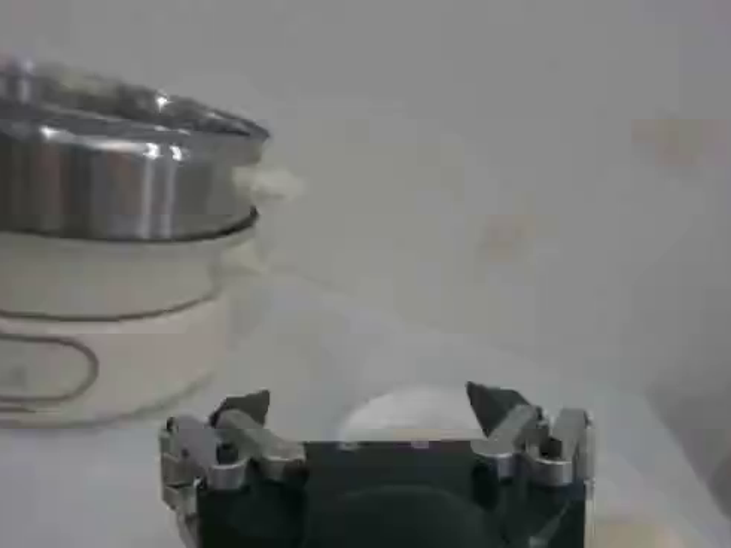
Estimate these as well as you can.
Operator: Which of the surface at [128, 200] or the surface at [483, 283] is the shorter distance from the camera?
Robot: the surface at [128, 200]
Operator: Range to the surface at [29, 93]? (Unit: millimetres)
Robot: 466mm
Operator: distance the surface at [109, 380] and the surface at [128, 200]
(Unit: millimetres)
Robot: 127mm
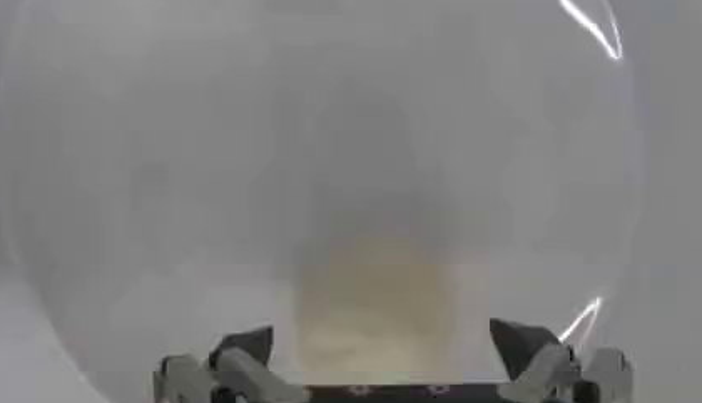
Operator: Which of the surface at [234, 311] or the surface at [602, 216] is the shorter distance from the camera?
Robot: the surface at [234, 311]
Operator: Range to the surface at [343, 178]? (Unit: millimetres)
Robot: 276mm
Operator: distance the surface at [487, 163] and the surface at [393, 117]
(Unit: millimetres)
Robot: 56mm
